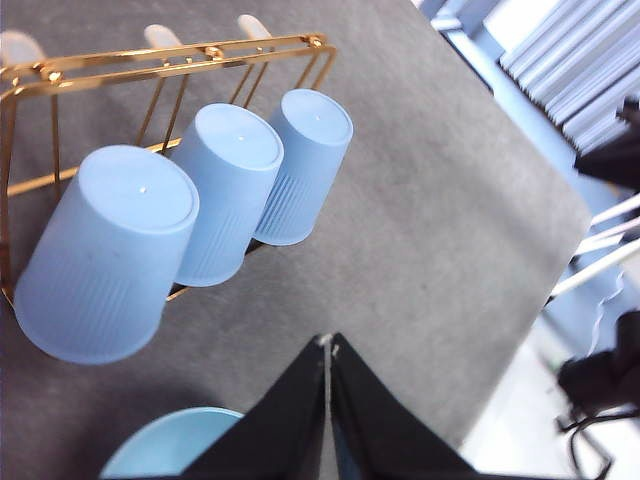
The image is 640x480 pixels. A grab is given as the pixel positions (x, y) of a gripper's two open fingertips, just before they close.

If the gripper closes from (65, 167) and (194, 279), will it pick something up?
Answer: Yes

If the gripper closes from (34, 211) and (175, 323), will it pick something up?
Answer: No

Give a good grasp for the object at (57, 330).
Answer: [[24, 217], [198, 267]]

